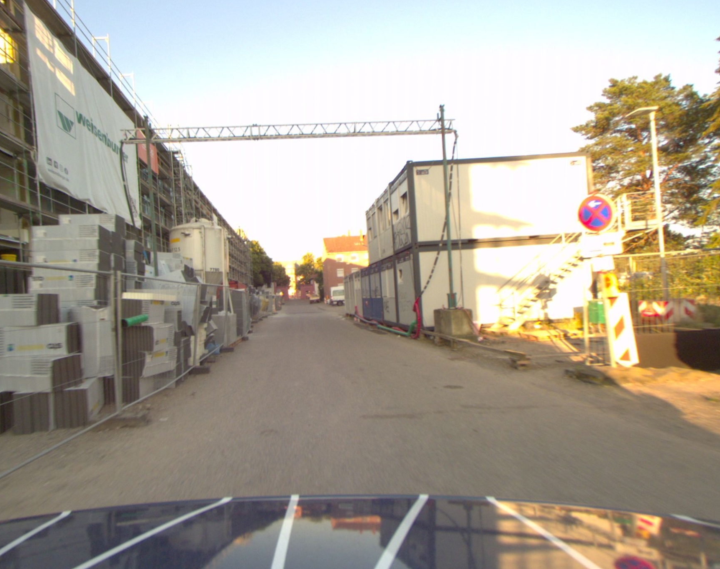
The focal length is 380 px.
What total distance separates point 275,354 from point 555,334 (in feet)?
26.3

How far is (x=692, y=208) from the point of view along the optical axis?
30.4 meters

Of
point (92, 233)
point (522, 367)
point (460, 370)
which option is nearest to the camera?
point (92, 233)

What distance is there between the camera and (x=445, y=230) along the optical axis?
12152 mm

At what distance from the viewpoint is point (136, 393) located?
5.25 meters

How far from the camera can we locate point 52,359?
412 centimetres

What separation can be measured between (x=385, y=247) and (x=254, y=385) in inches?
408

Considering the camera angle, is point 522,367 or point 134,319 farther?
point 522,367

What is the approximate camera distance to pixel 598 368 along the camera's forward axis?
7.95 metres

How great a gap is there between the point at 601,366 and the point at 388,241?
30.4ft

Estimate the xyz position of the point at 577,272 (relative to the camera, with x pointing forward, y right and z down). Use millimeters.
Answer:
(12954, 6431, -319)

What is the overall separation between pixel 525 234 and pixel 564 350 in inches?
190

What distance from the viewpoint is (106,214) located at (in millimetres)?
15890

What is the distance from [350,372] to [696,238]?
35.0 meters

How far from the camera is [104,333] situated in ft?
16.0

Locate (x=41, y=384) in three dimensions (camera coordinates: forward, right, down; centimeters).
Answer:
(318, -309, 96)

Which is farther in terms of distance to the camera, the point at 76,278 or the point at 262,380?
the point at 262,380

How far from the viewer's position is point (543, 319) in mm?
13748

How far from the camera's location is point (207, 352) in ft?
33.7

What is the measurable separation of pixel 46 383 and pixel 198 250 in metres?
11.2

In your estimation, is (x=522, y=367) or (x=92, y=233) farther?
(x=522, y=367)

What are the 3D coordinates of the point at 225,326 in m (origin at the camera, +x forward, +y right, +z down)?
(11.03, -4.13, 1.27)

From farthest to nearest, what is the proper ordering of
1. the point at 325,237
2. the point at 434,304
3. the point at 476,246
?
1. the point at 325,237
2. the point at 476,246
3. the point at 434,304
